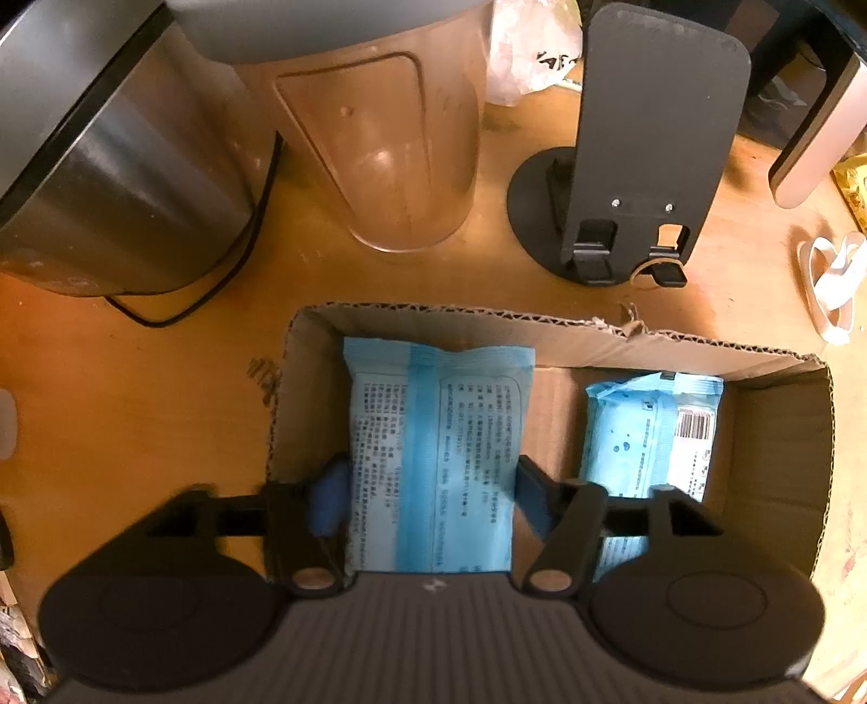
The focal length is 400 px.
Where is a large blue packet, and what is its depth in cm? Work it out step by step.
Location: (434, 419)
Opposite edges: (352, 455), (517, 455)
Size in pixels = 517 - 352 = 165 px
True size ≈ 5.4 cm
Distance from the camera = focal length · true size / size in pixels = 400 · 5.4 / 165 = 13.1 cm
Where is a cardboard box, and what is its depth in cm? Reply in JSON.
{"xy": [769, 482], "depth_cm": 14.3}
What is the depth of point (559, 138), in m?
0.212
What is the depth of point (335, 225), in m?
0.213
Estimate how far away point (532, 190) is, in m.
0.206
